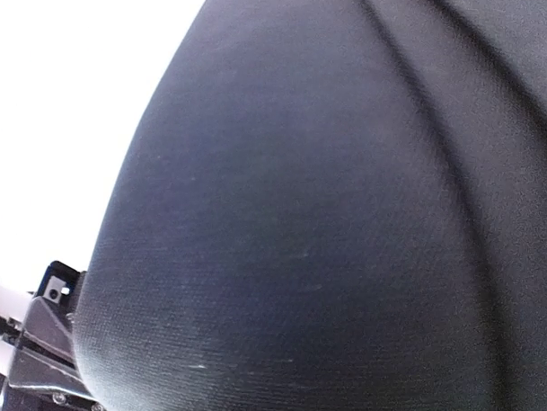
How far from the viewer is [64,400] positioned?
0.10m

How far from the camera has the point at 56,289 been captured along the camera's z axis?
0.14m

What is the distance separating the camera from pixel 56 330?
0.10 meters

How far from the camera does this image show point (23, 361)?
92mm
